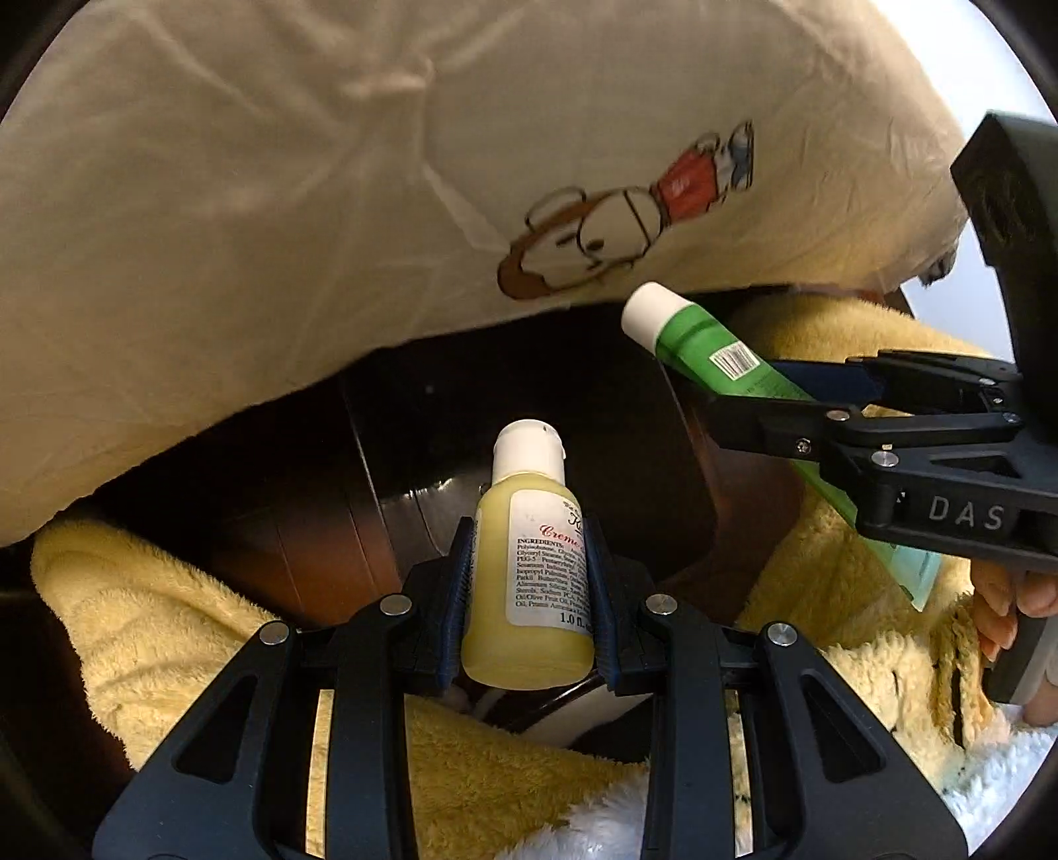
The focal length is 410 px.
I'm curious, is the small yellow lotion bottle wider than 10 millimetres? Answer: yes
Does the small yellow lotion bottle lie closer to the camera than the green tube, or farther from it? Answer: closer
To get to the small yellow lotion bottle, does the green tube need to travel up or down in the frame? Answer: down
